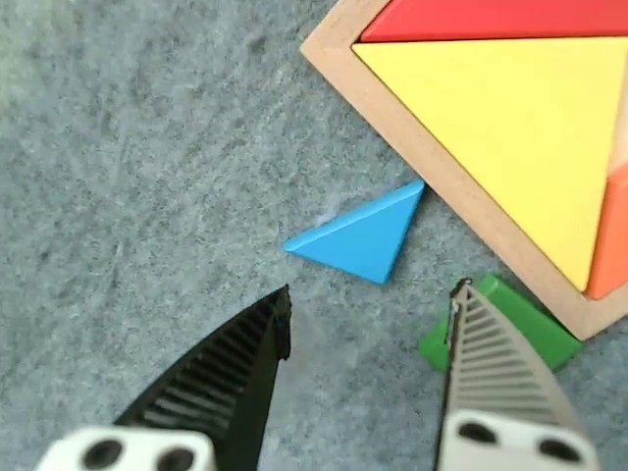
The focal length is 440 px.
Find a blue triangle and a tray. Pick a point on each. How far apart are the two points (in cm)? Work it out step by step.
Blue triangle: pixel (358, 238), depth ≈ 13.4 cm
Tray: pixel (442, 168), depth ≈ 12.4 cm
Difference in the image plane ≈ 3.0 cm
Depth difference = 13.4 - 12.4 = 1.0 cm
Distance = √(difference in the image plane² + depth difference²) = √(3.0² + 1.0²) = 3.2 cm
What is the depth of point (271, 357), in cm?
11.5
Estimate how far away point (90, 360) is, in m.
0.173
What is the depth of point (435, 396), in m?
0.157
